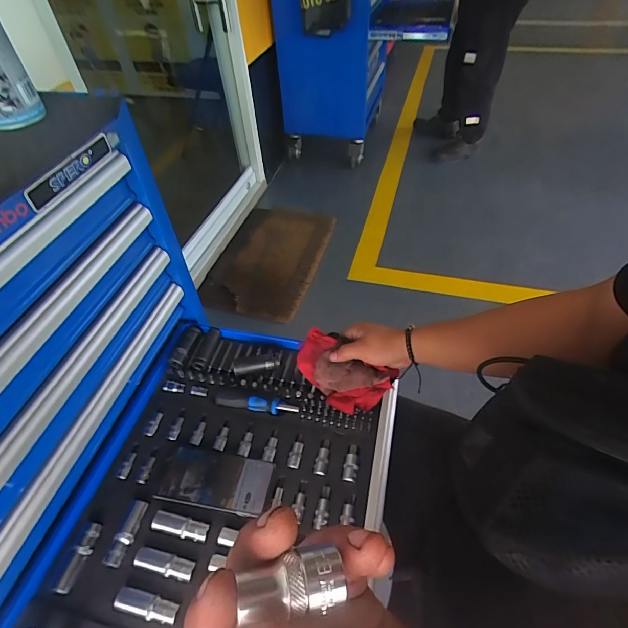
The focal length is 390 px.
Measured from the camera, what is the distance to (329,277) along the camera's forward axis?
1.67 metres

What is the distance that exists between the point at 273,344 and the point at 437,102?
7.030ft

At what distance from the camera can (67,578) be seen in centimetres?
48.5

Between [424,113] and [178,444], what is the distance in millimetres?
2404

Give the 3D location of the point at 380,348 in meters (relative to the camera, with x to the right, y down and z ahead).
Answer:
(0.098, 0.051, 0.577)

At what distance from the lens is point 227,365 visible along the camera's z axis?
2.300ft

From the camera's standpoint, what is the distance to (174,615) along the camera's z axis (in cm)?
45.5

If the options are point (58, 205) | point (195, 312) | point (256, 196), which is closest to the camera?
point (58, 205)

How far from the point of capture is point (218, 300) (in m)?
1.56

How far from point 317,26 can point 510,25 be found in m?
0.85

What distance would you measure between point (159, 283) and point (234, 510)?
0.37m

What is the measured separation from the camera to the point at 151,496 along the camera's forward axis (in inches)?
21.14

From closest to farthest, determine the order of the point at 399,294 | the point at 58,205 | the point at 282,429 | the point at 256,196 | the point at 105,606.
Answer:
the point at 58,205 < the point at 105,606 < the point at 282,429 < the point at 399,294 < the point at 256,196

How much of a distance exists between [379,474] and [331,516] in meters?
0.09

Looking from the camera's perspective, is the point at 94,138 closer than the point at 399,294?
Yes

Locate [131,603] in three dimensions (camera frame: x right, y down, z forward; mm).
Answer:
(-217, 344, 464)

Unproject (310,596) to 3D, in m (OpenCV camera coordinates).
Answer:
(-0.001, 0.098, 0.136)

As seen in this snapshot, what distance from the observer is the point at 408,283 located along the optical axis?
155.3 centimetres

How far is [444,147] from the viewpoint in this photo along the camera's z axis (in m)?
2.10

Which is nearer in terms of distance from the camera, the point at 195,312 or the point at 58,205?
the point at 58,205

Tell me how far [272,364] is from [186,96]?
247.4 cm

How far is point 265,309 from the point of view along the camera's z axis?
151.4 centimetres

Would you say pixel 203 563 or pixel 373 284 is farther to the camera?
pixel 373 284
